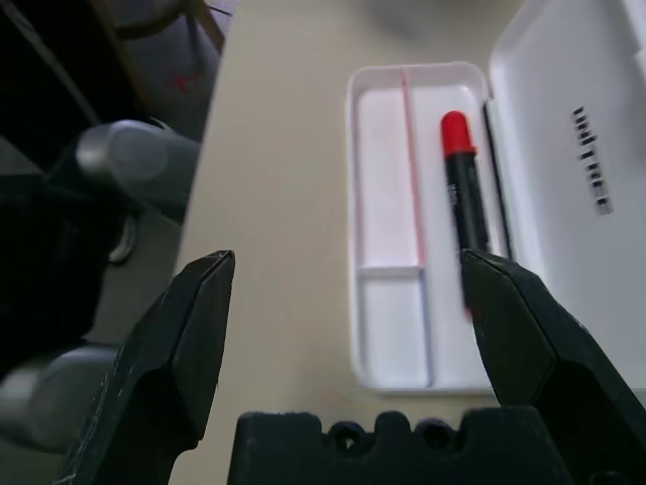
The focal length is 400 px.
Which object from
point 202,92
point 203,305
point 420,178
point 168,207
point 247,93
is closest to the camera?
point 203,305

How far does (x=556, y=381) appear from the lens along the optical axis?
7.6 cm

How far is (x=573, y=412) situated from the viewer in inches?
2.95

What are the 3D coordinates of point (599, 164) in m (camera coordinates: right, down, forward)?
(0.119, -0.033, 0.166)

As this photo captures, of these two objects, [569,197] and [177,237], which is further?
[177,237]

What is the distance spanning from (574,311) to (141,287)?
103.2 centimetres

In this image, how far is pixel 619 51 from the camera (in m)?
0.16

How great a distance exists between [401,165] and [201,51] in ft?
4.29

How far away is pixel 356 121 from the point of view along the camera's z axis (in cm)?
25.8

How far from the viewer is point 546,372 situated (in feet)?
0.25

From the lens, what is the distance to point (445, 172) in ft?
0.76

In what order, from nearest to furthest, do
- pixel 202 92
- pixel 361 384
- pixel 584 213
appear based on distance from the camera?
pixel 584 213 → pixel 361 384 → pixel 202 92

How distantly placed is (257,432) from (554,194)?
0.19 m

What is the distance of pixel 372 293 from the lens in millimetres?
215

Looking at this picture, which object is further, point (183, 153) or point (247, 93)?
point (183, 153)

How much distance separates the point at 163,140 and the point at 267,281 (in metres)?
0.28

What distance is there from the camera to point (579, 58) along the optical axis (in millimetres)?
180

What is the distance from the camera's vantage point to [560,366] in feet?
0.24

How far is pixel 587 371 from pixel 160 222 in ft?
3.72

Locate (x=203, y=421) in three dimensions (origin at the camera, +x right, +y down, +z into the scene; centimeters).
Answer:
(-2.6, 4.1, 9.0)

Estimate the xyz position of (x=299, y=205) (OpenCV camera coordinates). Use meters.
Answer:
(-0.010, -0.022, 0.242)

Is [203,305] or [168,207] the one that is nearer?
[203,305]

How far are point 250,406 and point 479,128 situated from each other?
0.21 m
